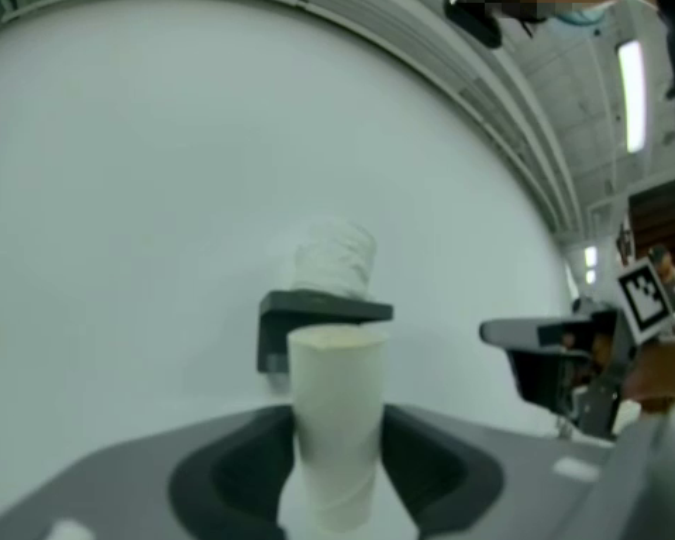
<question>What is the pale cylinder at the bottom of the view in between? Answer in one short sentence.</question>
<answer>It is between the two dark fingers of the gripper.</answer>
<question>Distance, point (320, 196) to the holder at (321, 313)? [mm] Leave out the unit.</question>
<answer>250</answer>
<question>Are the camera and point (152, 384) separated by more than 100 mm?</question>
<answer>yes</answer>
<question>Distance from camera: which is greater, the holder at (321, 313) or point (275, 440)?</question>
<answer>holder at (321, 313)</answer>
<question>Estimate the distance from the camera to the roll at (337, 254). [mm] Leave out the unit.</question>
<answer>258</answer>
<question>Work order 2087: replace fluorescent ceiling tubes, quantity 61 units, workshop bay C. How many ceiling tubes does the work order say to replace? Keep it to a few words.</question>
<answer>61 units</answer>
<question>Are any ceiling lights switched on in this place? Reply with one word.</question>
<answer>Yes</answer>
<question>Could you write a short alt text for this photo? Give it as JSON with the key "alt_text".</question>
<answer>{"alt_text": "Wrist-camera view of a gripper with a pale cylindrical object between its dark fingers, in front of a plain white surface."}</answer>
